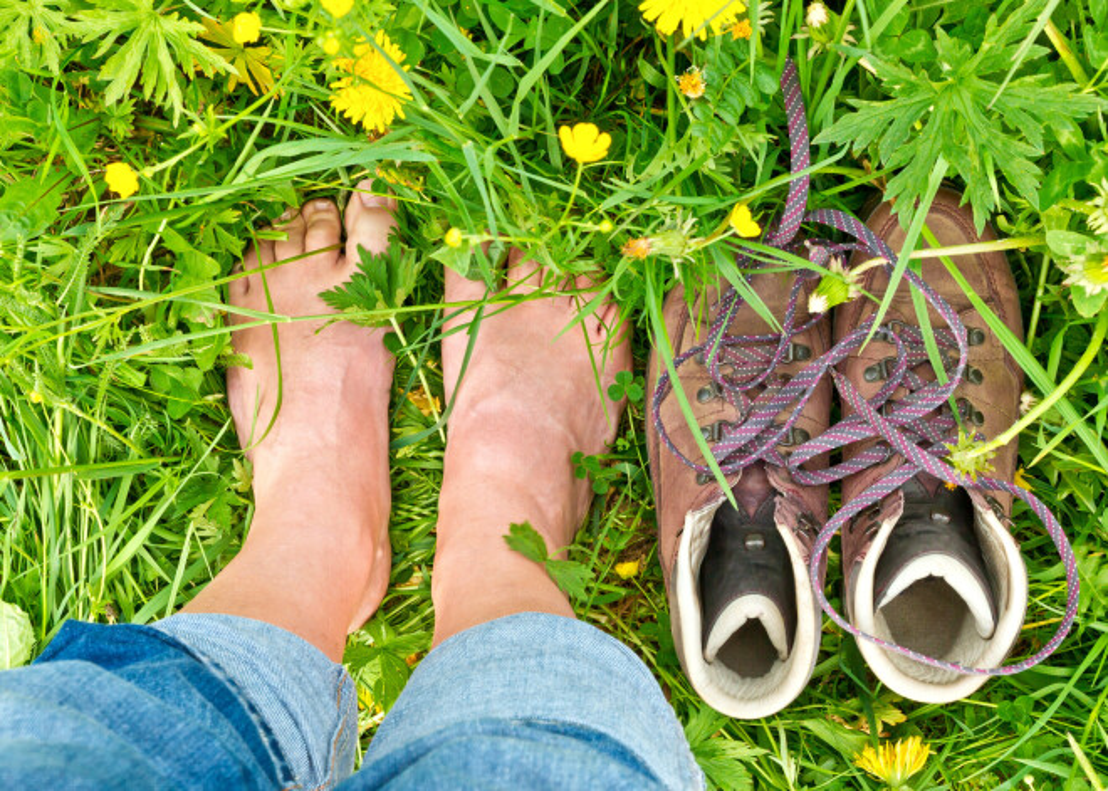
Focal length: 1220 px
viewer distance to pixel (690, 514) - 0.630 meters
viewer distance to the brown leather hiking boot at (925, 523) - 0.623 meters
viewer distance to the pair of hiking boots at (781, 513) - 0.637 meters
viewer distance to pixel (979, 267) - 0.640 meters
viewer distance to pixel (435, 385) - 0.706 meters
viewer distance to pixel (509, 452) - 0.679 meters
